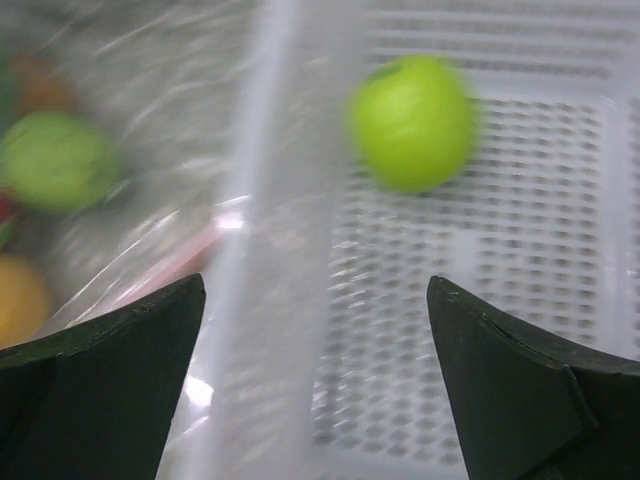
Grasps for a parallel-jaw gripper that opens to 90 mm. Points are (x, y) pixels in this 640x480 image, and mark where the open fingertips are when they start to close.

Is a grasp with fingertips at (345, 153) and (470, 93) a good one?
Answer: Yes

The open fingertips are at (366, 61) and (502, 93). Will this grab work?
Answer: No

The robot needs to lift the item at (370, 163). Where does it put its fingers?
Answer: [[343, 116], [483, 143]]

